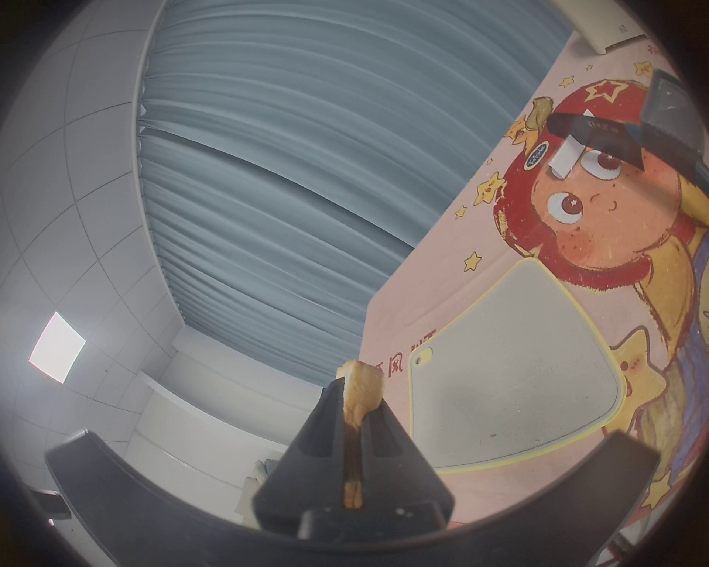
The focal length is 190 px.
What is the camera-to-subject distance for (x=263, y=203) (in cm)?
102.7

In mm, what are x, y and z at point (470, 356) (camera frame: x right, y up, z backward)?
(144, -91, -208)

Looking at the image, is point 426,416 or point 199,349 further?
point 199,349

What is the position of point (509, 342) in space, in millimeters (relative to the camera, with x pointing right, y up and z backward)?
(166, -63, -167)

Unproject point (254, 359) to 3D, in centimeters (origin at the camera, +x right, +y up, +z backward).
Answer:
(-171.2, -130.1, -296.0)

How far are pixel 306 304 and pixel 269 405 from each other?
243.2 cm

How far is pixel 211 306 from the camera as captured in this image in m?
2.030

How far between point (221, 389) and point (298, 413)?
1387mm

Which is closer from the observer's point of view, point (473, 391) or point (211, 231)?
point (473, 391)

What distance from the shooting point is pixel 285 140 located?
0.776m

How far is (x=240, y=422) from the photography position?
2424mm

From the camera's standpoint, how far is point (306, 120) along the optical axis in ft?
2.382

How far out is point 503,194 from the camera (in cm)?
26.0

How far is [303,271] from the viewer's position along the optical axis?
4.553 feet

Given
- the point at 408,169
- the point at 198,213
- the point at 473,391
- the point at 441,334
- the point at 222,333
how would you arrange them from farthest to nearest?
the point at 222,333 > the point at 198,213 > the point at 408,169 > the point at 441,334 > the point at 473,391

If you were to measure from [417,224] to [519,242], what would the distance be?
81.9 centimetres

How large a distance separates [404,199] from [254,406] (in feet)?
11.802

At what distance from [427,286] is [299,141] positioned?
0.885m

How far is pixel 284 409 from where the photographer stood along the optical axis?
2827 mm

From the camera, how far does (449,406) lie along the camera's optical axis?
19.7 centimetres

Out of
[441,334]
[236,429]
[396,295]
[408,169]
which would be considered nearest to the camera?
[441,334]

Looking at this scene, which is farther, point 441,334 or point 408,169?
point 408,169

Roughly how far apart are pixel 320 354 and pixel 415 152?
2.188 m
